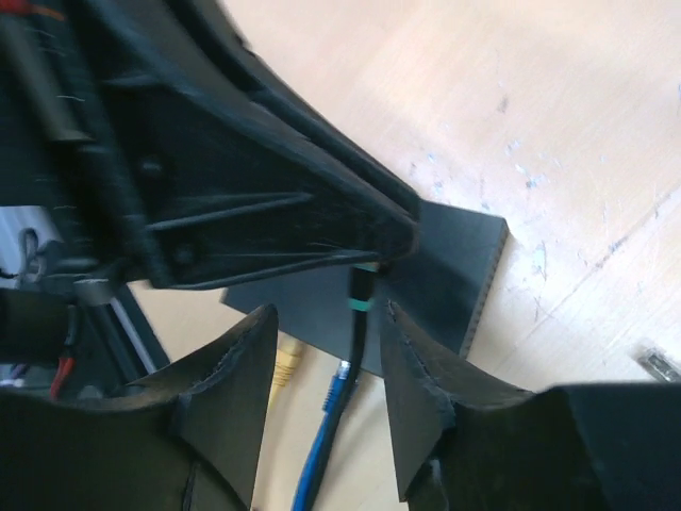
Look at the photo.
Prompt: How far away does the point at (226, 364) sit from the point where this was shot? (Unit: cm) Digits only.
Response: 9.0

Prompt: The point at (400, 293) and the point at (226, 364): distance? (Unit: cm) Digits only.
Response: 14.9

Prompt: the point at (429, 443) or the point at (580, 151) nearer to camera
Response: point at (429, 443)

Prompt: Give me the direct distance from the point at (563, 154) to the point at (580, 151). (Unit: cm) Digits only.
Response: 0.8

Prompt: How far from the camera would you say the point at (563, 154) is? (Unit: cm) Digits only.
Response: 22.7

